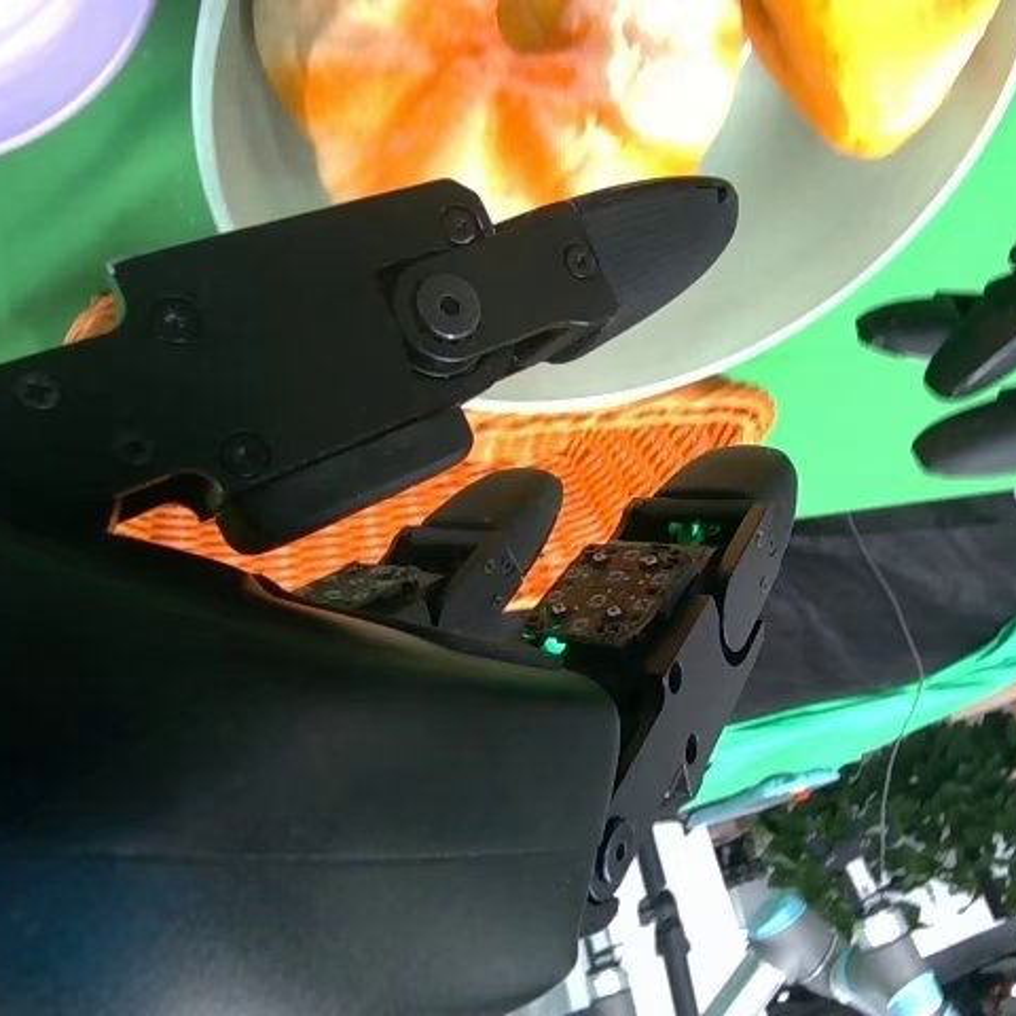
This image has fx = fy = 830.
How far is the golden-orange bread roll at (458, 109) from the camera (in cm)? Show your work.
Physical span ~ 10.0 cm
Endpoints: (288, 109), (727, 109)
Apparent span = 727 - 288 = 439 px
Depth = focal length * physical span / apparent span = 830 * 10.0 / 439 = 18.9 cm
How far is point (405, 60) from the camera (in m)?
0.174
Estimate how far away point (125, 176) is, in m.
0.256
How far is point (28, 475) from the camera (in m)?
0.061
